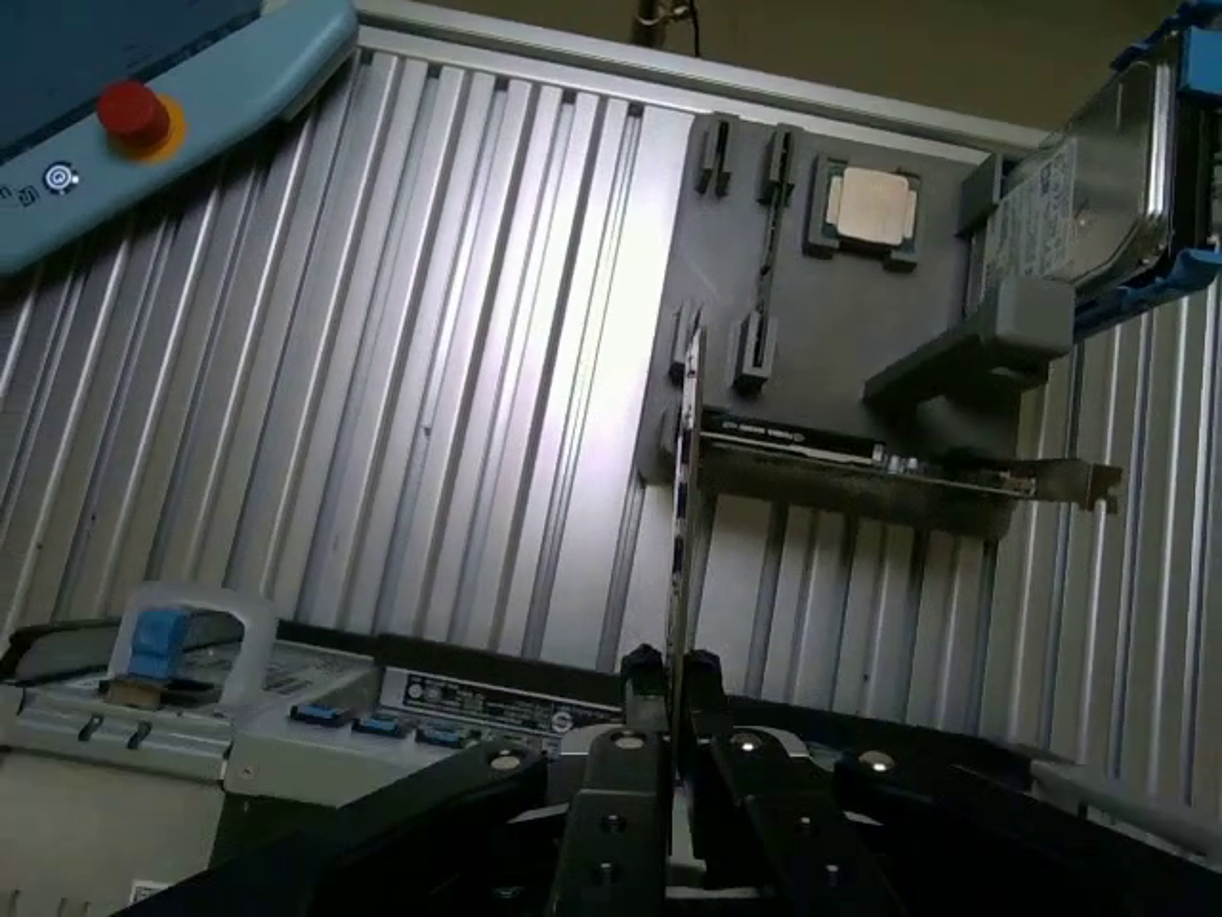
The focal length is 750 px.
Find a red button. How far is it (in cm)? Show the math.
Position in the image: (134, 115)
Edges: (112, 137), (155, 94)
Size in pixels = sqrt((155 - 112)**2 + (137 - 94)**2) = 61 px
True size ~ 3.0 cm
Distance = focal length * true size / size in pixels = 750 * 3.0 / 61 = 36.9 cm
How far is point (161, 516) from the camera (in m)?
0.384
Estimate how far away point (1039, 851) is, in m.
0.083
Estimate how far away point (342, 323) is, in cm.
40.8
